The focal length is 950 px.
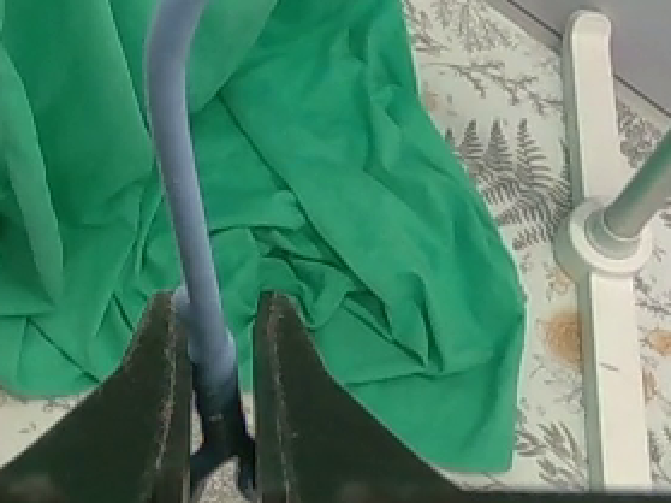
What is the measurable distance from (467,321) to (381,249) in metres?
0.078

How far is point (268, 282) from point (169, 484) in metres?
0.499

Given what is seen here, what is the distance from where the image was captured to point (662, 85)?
724mm

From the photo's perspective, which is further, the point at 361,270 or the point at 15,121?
the point at 361,270

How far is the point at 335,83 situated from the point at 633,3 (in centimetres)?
22.6

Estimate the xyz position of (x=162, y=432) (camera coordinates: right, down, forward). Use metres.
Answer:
(-0.017, 0.017, 0.090)

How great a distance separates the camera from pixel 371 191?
0.593m

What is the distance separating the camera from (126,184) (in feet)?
1.789

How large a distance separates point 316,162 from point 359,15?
0.142 metres

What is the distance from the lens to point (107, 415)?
9.3cm

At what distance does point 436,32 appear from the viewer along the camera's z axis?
2.340ft

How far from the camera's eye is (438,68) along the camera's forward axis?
69.9 centimetres

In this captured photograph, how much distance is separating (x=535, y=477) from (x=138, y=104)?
0.326 m

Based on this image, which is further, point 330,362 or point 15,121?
point 330,362

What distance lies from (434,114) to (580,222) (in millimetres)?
129

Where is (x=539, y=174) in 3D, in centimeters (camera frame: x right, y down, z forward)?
(14.1, -5.4, 67.3)

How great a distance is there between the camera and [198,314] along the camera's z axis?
0.415 ft

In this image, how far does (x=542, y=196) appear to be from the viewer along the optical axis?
66.7 centimetres

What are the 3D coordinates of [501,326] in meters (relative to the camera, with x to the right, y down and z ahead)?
(0.100, 0.045, 0.597)

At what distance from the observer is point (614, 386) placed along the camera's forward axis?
0.594 m
